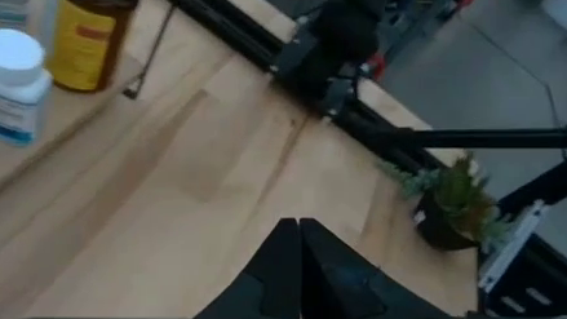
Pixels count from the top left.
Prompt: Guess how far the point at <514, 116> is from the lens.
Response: 143.3in.

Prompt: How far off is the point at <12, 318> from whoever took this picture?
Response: 11.7in.

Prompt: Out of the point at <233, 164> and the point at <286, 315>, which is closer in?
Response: The point at <286, 315>.

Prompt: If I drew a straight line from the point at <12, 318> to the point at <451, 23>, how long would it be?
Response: 182.7in.

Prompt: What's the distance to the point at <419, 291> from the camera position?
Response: 21.2in.

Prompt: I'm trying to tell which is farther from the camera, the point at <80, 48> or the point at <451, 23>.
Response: The point at <451, 23>.

